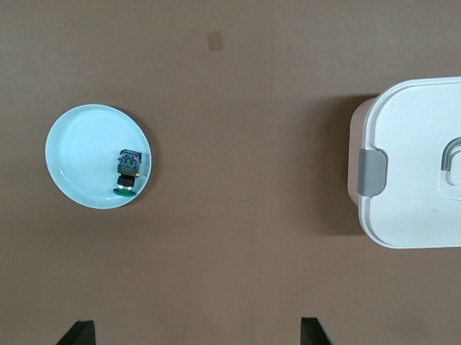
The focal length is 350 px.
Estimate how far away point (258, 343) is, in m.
0.723
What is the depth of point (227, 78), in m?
0.582
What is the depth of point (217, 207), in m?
0.643
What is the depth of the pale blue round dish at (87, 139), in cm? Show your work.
Physical size ≈ 18.4 cm
Opposite edges: (46, 156), (150, 156)
Apparent size = 150 - 46 = 104 px
Depth = focal length × physical size / apparent size = 350 × 18.4 / 104 = 61.9 cm
